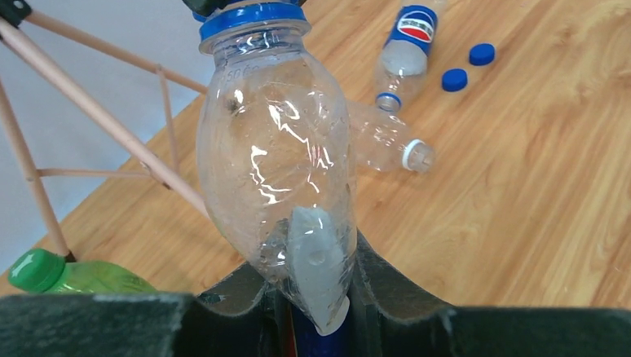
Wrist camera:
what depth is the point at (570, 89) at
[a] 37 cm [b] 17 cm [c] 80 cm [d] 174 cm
a

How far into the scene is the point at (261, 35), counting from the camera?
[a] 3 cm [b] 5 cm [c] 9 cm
c

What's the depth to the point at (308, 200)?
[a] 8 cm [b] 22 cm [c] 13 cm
a

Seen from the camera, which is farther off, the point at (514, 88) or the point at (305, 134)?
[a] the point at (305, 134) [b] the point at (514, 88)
b

